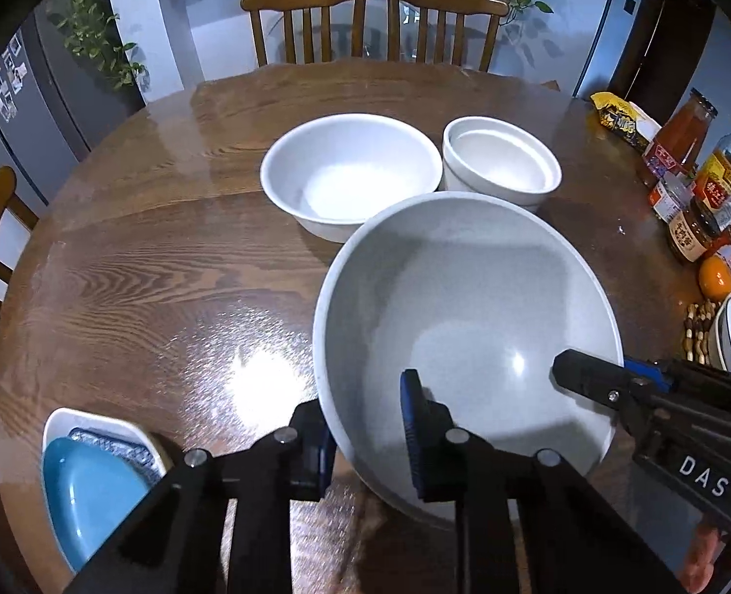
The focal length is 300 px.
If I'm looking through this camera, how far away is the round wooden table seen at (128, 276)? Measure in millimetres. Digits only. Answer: 197
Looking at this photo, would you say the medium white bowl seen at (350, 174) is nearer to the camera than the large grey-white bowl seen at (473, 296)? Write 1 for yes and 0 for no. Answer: 0
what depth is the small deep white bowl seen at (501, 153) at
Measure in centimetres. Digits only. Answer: 19.3
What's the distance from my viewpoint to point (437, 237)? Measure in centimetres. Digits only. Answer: 14.2
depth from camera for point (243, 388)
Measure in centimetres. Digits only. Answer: 16.0
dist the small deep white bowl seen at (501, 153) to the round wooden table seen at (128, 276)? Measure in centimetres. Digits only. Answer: 31.6
